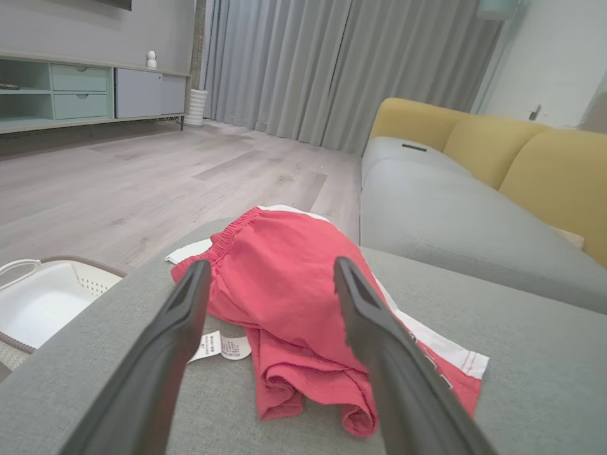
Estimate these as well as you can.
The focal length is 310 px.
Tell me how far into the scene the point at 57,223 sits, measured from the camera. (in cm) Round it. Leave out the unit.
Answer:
102
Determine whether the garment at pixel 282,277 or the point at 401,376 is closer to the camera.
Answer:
point at 401,376
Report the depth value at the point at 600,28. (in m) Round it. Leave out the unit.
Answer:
1.74
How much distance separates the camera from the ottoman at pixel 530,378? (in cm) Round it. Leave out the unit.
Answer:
30
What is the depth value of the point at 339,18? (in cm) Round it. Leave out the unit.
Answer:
344
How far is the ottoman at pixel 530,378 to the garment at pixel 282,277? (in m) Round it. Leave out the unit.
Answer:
0.26
